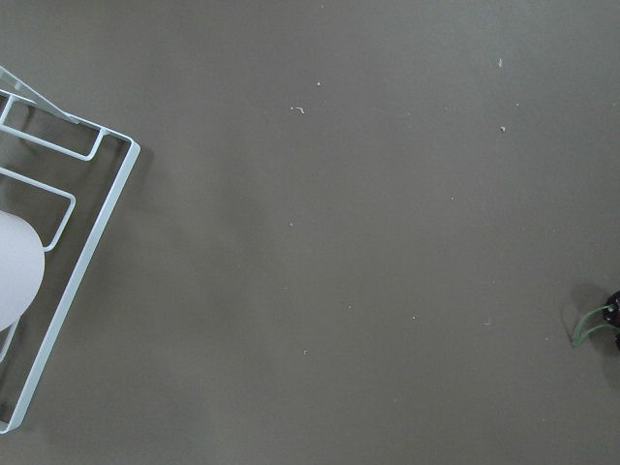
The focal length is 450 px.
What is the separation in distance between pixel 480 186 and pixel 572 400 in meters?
0.168

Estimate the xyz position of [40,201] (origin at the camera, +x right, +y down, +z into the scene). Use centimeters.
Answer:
(-20.5, -2.5, 34.1)

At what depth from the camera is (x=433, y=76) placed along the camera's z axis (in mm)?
358

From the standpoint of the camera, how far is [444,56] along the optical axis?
0.360m

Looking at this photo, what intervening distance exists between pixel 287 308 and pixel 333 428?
9.0 cm

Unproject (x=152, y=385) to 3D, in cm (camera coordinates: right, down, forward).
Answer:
(-11.3, 10.8, 32.3)

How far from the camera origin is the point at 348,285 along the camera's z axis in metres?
0.334

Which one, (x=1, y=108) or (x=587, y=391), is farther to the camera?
(x=1, y=108)

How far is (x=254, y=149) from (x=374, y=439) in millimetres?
230

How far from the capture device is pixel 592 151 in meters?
0.350

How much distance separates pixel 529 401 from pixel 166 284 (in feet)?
0.908

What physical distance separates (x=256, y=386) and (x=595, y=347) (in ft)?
0.816

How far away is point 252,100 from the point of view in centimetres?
35.4

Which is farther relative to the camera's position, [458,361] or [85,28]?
[85,28]

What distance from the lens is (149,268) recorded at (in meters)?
0.335

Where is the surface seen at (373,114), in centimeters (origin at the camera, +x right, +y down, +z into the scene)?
(4.9, -9.4, 35.3)

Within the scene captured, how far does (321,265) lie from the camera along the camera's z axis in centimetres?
33.6

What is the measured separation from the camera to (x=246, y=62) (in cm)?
35.8

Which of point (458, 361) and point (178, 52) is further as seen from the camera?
point (178, 52)

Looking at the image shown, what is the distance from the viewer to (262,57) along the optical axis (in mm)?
359

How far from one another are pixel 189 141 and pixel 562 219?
291 mm
